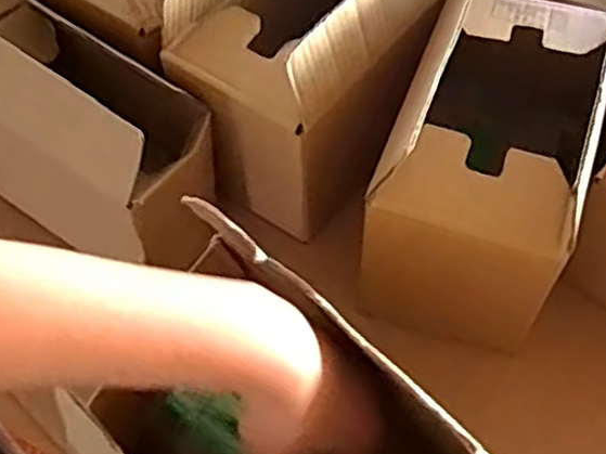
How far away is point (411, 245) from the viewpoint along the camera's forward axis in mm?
490

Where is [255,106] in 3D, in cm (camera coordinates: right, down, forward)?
(-3.4, -8.9, 53.6)

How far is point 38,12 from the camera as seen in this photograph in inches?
23.29

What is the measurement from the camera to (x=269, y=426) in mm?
334

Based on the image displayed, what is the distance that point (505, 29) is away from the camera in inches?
21.15

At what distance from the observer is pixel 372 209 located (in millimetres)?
473

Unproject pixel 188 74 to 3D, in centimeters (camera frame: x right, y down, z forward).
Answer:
(-8.3, -11.4, 53.9)

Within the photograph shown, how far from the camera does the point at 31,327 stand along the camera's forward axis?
278 millimetres

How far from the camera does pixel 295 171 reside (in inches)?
22.45

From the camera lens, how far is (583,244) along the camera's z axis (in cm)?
52.7

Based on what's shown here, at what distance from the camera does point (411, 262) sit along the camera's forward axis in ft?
1.659

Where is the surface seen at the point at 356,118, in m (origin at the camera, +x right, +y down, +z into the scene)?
(0.043, -0.086, 0.572)
